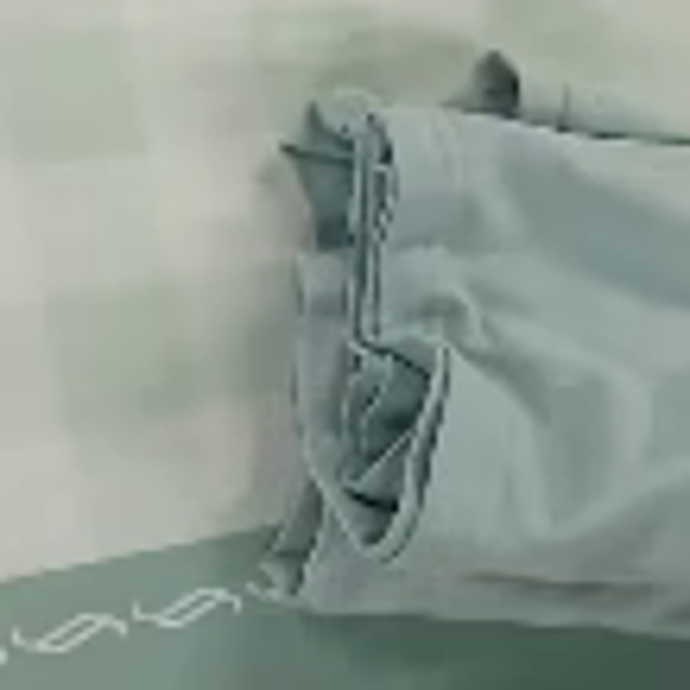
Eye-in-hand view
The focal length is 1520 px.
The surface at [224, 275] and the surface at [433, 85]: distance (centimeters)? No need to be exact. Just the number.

9

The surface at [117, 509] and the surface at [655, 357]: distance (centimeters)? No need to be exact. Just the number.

16

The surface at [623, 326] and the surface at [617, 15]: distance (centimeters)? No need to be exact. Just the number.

13

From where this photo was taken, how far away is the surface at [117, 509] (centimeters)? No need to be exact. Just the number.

43

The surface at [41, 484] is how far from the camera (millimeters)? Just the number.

424

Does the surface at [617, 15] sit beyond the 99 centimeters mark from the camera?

No

